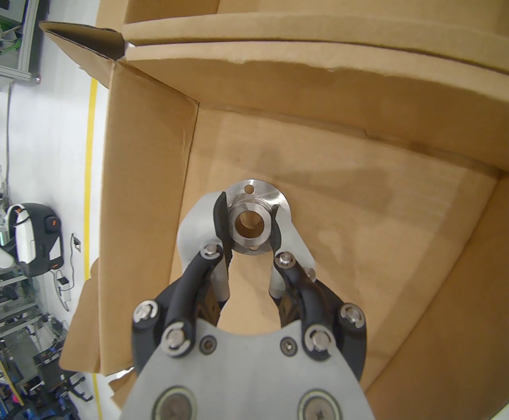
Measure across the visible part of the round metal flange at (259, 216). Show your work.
Physical span ≈ 5.1 cm
Opposite edges: (255, 179), (263, 253)
Apparent span = √((263 − 255)² + (253 − 179)²) = 74 px
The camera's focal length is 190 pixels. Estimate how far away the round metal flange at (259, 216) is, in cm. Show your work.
Distance = focal length × physical span / apparent span = 190 × 5.1 / 74 = 13.1 cm
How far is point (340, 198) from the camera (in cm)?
12.0
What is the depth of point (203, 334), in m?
0.06
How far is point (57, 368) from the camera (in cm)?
213.5
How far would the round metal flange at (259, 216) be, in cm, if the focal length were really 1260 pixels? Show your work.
Distance = focal length × physical span / apparent span = 1260 × 5.1 / 74 = 86.8 cm
